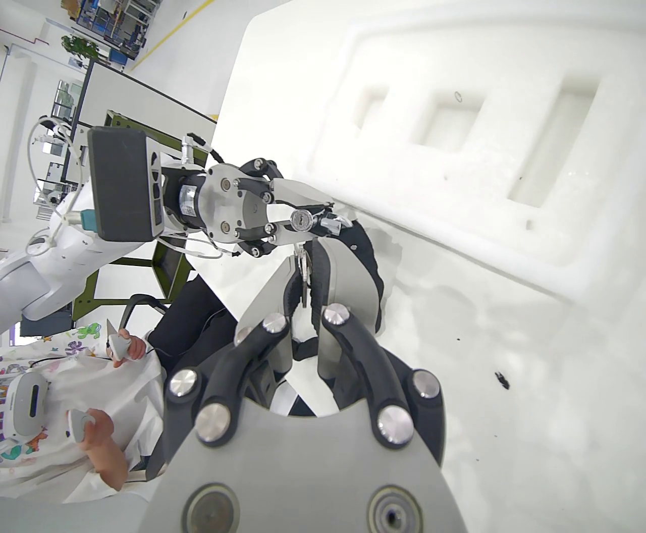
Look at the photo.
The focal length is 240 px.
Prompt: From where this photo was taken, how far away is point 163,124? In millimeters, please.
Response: Approx. 1498mm

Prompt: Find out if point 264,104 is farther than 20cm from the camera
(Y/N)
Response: Y

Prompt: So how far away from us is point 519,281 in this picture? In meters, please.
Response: Approx. 0.190m

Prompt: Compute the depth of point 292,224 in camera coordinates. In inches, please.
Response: Approx. 7.4in

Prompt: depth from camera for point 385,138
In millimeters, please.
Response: Approx. 244mm

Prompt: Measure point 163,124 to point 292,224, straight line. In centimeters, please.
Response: Approx. 180.7cm

